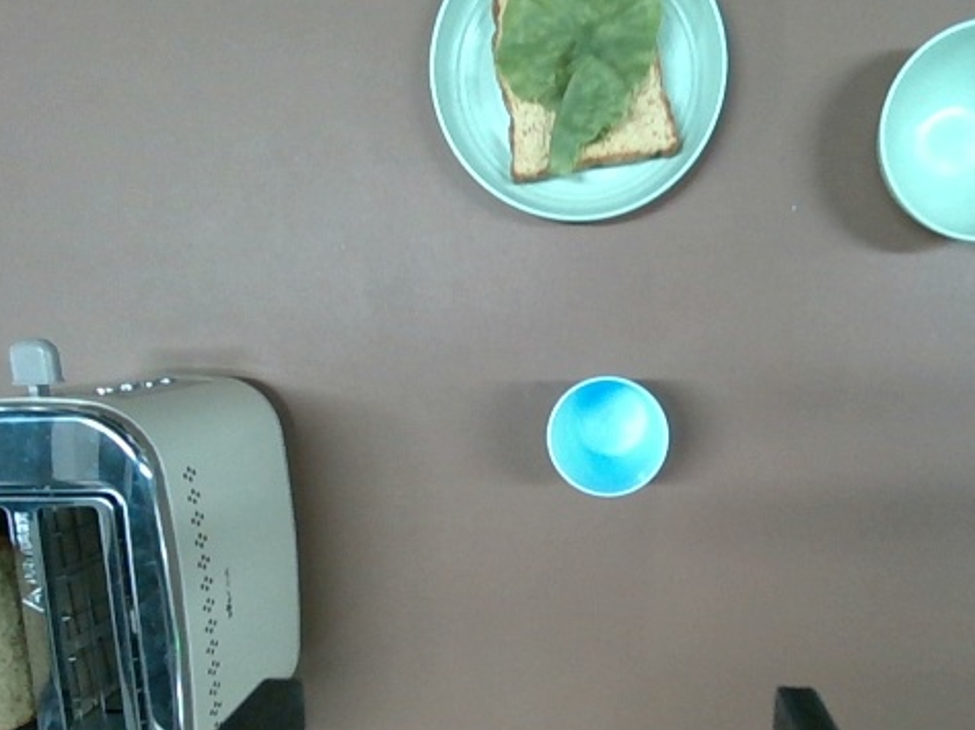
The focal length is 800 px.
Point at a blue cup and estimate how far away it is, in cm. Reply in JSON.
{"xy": [609, 434], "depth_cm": 58.3}
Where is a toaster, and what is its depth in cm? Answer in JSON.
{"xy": [138, 496], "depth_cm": 42.7}
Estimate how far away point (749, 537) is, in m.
0.596
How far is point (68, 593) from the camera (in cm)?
45.0
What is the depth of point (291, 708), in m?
0.144
